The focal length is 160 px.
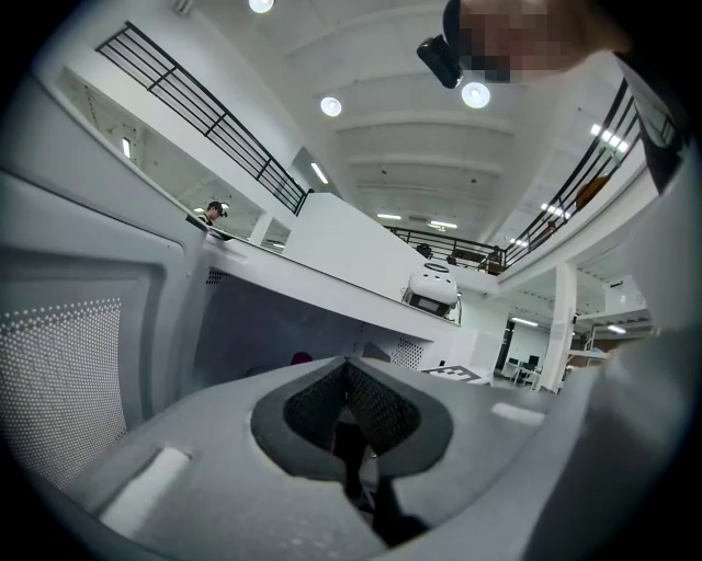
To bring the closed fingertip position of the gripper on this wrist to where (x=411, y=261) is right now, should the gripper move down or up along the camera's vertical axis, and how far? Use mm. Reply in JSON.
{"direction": "up", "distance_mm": 394}

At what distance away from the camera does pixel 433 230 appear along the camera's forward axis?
6135mm

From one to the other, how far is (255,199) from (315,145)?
8.442ft

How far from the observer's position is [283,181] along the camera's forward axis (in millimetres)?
3828

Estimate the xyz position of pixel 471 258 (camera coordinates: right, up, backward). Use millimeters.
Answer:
(3517, 613, -4188)

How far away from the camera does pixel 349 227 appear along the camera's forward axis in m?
3.606

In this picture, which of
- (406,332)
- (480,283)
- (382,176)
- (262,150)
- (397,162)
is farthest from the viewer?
(382,176)

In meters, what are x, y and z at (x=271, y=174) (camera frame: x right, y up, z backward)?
(-1.926, 2.560, -3.444)

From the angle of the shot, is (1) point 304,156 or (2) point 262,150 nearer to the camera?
(2) point 262,150

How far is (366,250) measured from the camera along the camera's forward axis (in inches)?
132.18

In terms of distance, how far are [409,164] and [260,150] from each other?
4.294 m

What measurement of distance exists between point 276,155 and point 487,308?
24.192 feet

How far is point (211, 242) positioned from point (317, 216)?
427.1 centimetres

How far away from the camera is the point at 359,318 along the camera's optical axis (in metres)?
0.169

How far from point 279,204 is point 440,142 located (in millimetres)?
4659

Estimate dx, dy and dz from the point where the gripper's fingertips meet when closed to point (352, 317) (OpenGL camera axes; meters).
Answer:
(-0.006, 0.014, -0.057)

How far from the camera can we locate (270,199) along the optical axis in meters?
3.561

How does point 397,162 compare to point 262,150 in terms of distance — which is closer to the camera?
point 262,150

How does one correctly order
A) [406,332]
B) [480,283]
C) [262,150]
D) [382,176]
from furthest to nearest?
[382,176] → [480,283] → [262,150] → [406,332]

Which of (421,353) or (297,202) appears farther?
(297,202)

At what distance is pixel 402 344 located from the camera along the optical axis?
261 mm

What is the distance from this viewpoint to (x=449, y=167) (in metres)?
3.995

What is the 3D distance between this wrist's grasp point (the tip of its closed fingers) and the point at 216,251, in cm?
15.3

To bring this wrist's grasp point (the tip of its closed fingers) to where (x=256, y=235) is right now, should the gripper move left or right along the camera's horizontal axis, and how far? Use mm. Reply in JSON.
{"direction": "left", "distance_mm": 2229}

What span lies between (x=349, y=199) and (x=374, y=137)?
2.466 meters

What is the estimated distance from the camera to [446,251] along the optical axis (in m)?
4.435

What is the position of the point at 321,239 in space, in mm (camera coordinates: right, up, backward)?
(-655, 921, -3747)
